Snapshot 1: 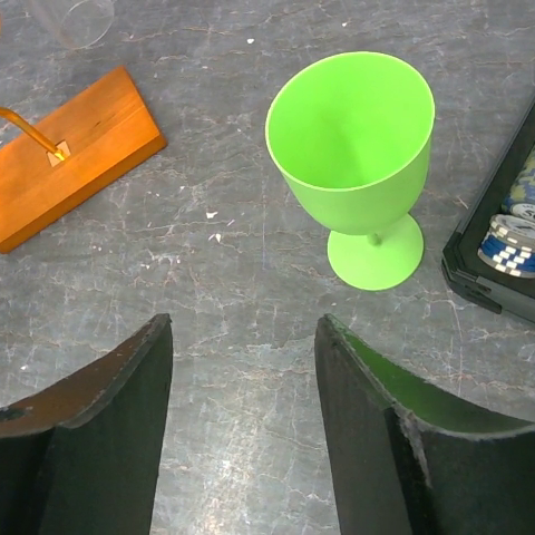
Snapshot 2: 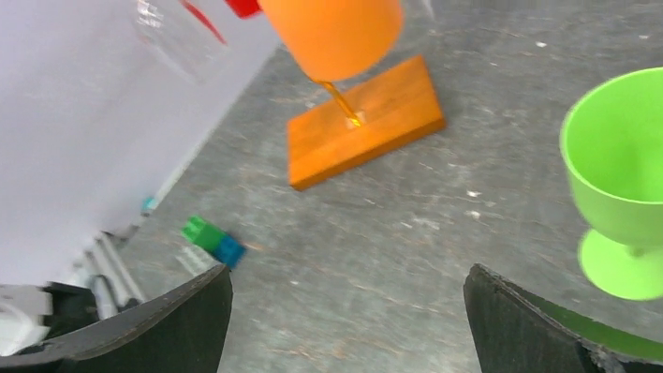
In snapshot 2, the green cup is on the right.
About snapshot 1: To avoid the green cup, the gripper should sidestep left.
